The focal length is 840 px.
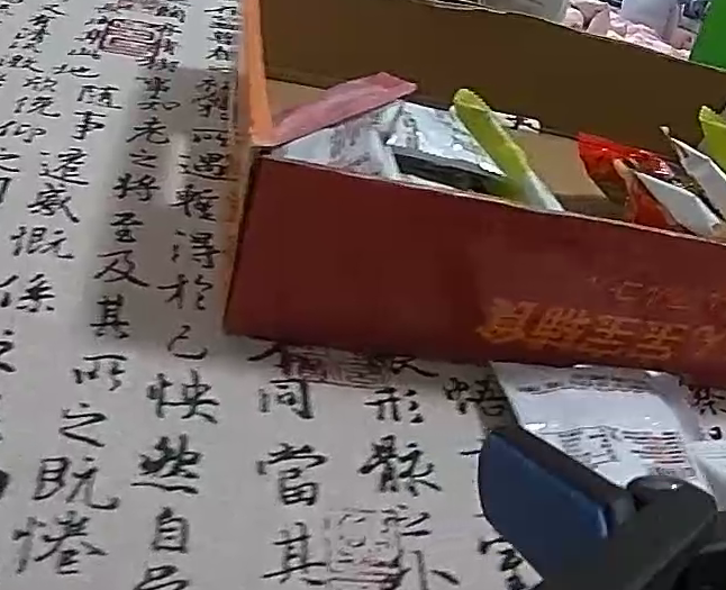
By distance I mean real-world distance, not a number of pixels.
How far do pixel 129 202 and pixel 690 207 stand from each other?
0.240 metres

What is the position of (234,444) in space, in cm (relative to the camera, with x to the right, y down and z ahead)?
(-3.8, 4.5, 24.7)

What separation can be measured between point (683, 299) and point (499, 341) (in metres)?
0.072

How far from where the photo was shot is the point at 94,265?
0.967ft

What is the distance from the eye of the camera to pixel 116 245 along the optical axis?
0.307 m

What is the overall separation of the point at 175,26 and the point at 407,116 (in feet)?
0.695

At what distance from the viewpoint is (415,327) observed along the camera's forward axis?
0.951 feet

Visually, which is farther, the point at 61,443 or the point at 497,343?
the point at 497,343

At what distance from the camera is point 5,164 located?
0.329 m

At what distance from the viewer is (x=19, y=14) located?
0.458 metres

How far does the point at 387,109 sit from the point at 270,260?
3.32 inches

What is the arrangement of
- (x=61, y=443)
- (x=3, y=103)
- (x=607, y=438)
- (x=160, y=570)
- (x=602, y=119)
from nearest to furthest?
(x=160, y=570), (x=61, y=443), (x=607, y=438), (x=3, y=103), (x=602, y=119)

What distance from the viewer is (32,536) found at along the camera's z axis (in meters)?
0.200

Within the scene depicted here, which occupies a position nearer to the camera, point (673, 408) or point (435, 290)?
point (435, 290)

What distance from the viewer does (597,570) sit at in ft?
0.270

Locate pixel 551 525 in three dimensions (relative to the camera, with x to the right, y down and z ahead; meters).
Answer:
(0.028, 0.034, 0.119)

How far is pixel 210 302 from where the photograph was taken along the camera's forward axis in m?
0.296

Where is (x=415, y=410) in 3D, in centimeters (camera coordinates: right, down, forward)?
(1.8, 3.9, 28.1)

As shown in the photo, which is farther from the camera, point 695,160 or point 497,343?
point 695,160

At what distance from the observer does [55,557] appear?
0.198m

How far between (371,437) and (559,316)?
8.1 cm

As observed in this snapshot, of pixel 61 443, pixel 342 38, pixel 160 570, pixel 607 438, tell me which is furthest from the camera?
pixel 342 38

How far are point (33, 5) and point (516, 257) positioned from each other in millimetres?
366
